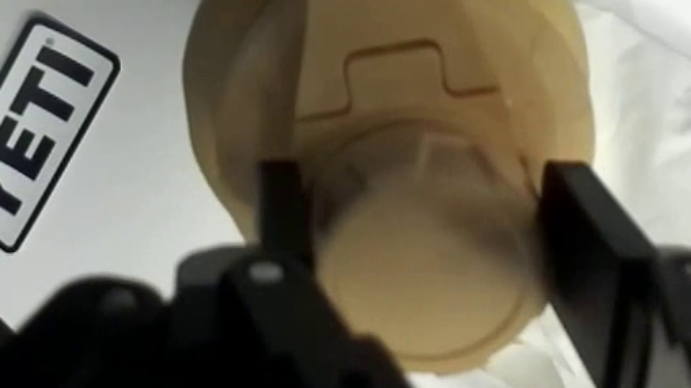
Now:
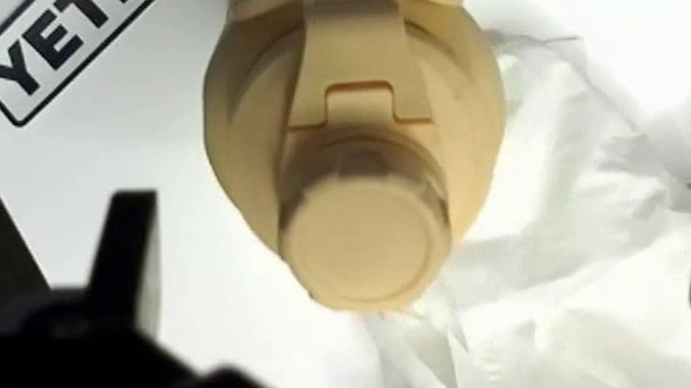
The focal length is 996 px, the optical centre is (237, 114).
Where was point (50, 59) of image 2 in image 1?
[25, 169]
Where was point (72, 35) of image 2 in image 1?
[41, 137]
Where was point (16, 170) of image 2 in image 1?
[24, 298]
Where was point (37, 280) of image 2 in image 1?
hidden
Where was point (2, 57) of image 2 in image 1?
out of view
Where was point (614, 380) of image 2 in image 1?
out of view
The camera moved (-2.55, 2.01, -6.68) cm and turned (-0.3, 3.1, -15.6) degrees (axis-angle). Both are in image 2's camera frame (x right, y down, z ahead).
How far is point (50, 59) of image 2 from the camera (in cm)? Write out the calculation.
Match in image 1: (25, 169)
Lens distortion: small
Corrected for the turn = (25, 169) rotated by (0.3, -3.1, 15.6) degrees = (-38, 97)
Parallax in x = -38 - 50 = -88 px
Pixels from centre = -38 - 237 = -275 px
Depth = (focal length × move right - pixels from centre × move ahead) / parallax = (996 × (-2.55) - (-275) × (-6.68)) / (-88) = (-2539.8 - 1837) / (-88) = -4376.8 / (-88) = 49.7 cm
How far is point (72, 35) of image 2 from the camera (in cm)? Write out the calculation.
Match in image 1: (41, 137)
Lens distortion: small
Corrected for the turn = (41, 137) rotated by (0.3, -3.1, 15.6) degrees = (-13, 71)
Parallax in x = -13 - 72 = -85 px
Pixels from centre = -13 - 237 = -250 px
Depth = (focal length × move right - pixels from centre × move ahead) / parallax = (996 × (-2.55) - (-250) × (-6.68)) / (-85) = (-2539.8 - 1670) / (-85) = -4209.8 / (-85) = 49.5 cm
